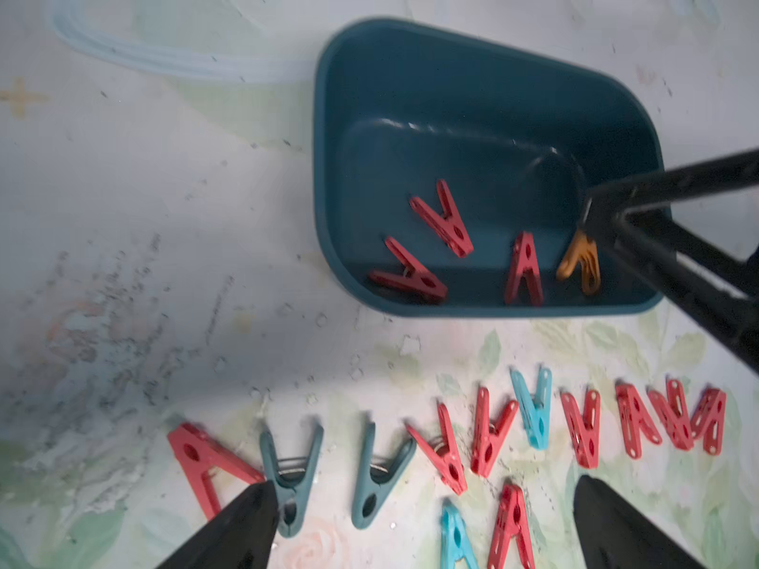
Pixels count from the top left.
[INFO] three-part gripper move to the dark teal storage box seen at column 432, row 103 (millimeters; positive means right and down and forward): (+6, -105, +219)
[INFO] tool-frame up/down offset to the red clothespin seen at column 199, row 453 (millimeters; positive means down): +59
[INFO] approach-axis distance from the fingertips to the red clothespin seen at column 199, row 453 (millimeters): 59
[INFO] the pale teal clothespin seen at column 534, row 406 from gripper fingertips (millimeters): 176
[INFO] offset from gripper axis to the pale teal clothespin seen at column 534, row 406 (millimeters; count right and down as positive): (+85, +91)
